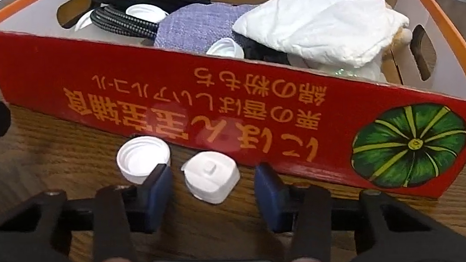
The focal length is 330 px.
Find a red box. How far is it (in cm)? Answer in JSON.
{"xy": [394, 137], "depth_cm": 13.2}
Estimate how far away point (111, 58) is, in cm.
15.8
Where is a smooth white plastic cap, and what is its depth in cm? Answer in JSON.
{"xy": [225, 46], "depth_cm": 21.5}
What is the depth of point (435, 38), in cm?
19.1
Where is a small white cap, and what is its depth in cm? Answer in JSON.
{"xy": [211, 174], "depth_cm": 16.5}
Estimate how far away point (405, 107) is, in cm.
12.2
